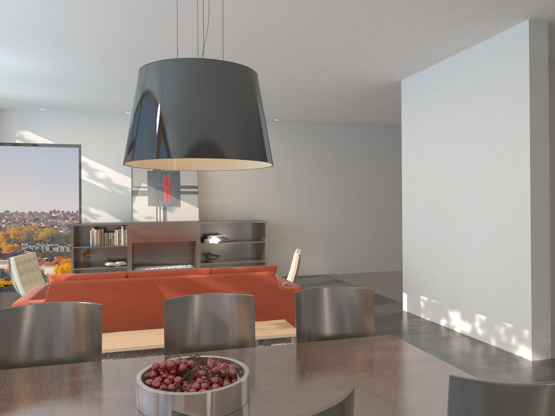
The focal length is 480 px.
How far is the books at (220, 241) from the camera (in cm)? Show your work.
Opposite edges: (203, 241), (228, 241)
Physical span: about 46.2 cm
Span in the image = 228 - 203 = 25 px
Depth = focal length * physical span / span in the image = 480 * 46.2 / 25 = 887.0 cm
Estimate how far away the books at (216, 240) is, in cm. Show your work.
Opposite edges: (203, 241), (228, 239)
Physical span: about 45.1 cm
Span in the image = sqrt((228 - 203)^2 + (241 - 239)^2) = 25 px
Depth = focal length * physical span / span in the image = 480 * 45.1 / 25 = 865.9 cm
